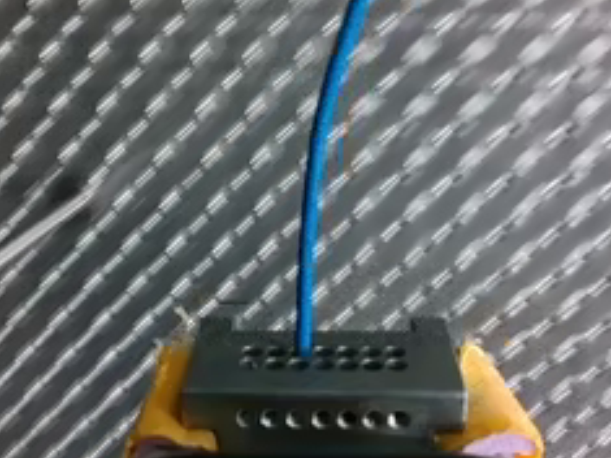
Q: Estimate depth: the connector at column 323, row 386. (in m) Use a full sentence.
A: In camera coordinates, the connector at column 323, row 386 has a depth of 0.114 m.
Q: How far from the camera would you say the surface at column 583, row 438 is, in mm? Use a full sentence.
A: The surface at column 583, row 438 is at a depth of 334 mm.
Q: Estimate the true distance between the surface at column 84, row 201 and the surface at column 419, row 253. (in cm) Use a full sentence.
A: The distance of the surface at column 84, row 201 from the surface at column 419, row 253 is about 13.8 cm.
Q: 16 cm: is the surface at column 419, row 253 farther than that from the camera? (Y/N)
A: Y
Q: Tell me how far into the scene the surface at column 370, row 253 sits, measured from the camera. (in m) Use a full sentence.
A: The surface at column 370, row 253 is at a depth of 0.318 m.
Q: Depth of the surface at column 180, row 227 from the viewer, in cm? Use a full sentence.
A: The surface at column 180, row 227 sits 32.9 cm from the camera.
